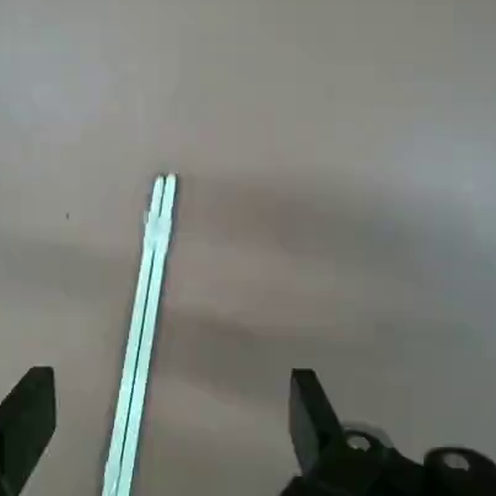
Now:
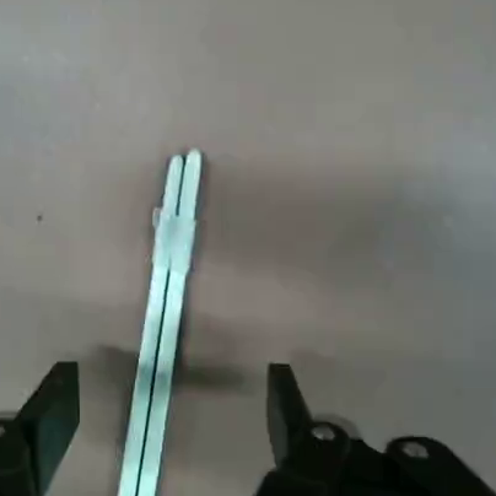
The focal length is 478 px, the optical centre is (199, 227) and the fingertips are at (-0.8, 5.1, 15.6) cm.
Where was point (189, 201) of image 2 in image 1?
[168, 207]
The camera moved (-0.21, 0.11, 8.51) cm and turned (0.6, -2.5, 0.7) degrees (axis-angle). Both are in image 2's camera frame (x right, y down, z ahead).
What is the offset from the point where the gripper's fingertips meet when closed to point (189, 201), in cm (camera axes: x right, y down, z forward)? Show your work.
In image 1: (168, 207)
Lens distortion: small
Corrected for the turn = (168, 207) rotated by (-0.6, 2.5, -0.7) degrees = (189, 212)
Shift in y = 212 - 201 = 11 px
Pixels from centre = 212 - 227 = -15 px
Depth = (focal length * move down - pixels from centre * move ahead) / shift = (478 * 0.11 - (-15) * 8.51) / 11 = (52.58 - (-127.65)) / 11 = 180.23 / 11 = 16.4 cm
Right of the camera = (x - centre x) * depth / focal length = (189 - 199) * 16.4 / 478 = -0.3 cm
Down from the camera = (y - centre y) * depth / focal length = (201 - 227) * 16.4 / 478 = -0.9 cm
From the fingertips = (right, down, depth) - fingertips = (-0.3, -0.9, 16.4) - (-0.8, 5.1, 15.6) = (0.5, -6.0, 0.8) cm
Is that point where the fingertips would close? no
